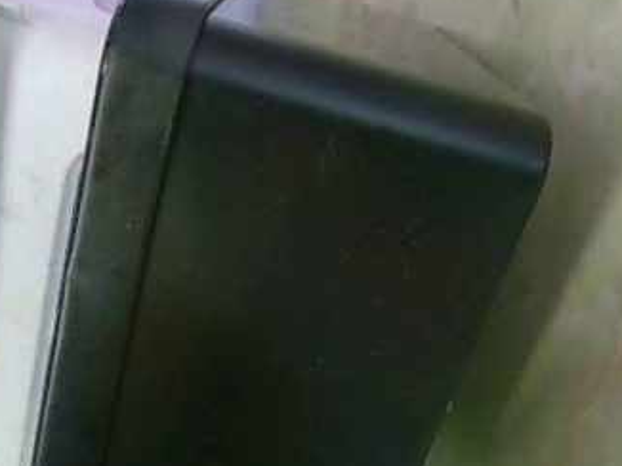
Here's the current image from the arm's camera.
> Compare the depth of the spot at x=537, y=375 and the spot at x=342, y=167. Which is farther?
the spot at x=537, y=375
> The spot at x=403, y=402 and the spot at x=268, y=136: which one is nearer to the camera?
the spot at x=268, y=136
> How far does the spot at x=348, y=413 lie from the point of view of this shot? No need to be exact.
17 cm
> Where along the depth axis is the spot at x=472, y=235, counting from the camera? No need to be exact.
15 cm
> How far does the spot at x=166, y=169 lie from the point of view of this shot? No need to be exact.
14 cm
